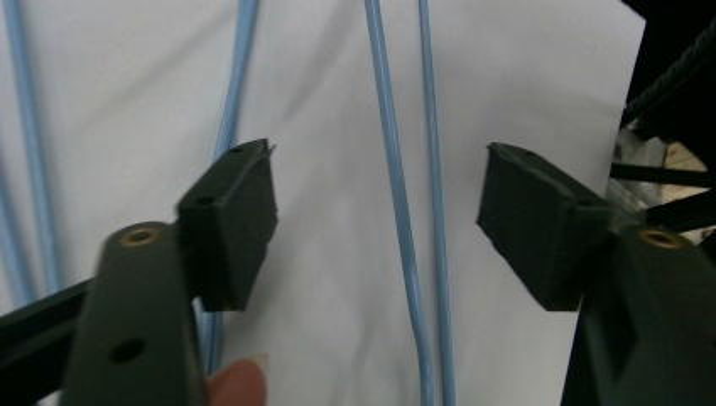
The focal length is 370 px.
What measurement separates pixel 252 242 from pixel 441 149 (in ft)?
0.408

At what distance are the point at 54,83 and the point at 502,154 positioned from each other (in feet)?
0.516

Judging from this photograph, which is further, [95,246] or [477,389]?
[477,389]

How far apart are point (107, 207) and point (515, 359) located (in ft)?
0.572

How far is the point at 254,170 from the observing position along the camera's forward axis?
3.67 inches

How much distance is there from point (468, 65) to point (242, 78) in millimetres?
133

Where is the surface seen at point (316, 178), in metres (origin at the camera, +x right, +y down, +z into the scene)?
(-0.018, -0.011, 0.158)

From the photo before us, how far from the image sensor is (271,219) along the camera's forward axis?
106 millimetres

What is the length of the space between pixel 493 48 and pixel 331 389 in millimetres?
216

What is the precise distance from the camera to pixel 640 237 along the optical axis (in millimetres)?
72

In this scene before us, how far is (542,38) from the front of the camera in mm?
253

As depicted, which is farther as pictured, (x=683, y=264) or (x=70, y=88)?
(x=70, y=88)

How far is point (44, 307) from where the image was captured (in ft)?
0.218

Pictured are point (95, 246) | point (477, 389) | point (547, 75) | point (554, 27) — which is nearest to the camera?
point (95, 246)

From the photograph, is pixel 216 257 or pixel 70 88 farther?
pixel 70 88

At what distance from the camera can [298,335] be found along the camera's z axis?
133 mm

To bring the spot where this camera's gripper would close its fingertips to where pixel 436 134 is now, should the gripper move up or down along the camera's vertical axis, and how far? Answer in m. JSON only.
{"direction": "up", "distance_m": 0.031}

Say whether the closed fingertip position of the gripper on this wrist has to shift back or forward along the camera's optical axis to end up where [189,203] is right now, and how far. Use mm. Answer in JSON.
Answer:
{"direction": "back", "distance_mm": 32}

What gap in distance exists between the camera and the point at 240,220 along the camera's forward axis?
8.4 centimetres

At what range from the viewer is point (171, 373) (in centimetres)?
4.7

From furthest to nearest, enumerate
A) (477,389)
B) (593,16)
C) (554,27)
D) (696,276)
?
1. (593,16)
2. (554,27)
3. (477,389)
4. (696,276)

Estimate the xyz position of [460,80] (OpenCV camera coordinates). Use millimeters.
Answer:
(59, -71, 210)

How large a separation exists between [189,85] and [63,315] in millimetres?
110

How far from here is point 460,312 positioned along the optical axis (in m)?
0.160

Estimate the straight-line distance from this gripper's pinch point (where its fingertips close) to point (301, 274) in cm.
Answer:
5.4

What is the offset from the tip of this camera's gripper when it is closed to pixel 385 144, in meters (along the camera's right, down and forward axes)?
(0.009, -0.023, 0.069)

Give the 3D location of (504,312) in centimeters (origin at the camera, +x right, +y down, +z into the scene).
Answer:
(6.7, 5.0, 16.8)
